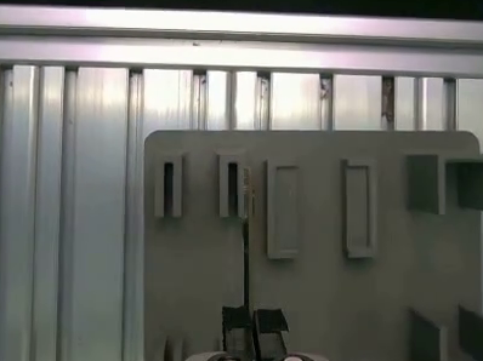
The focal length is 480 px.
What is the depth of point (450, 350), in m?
0.288
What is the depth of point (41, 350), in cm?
29.2
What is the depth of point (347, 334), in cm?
29.1
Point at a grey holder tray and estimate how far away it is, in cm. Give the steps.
Location: (365, 218)
Edge pixels: (145, 259), (479, 259)
Size in the image = 479 - 145 = 334 px
Physical size: about 20.6 cm
Distance from the camera = focal length * physical size / size in the image = 480 * 20.6 / 334 = 29.6 cm
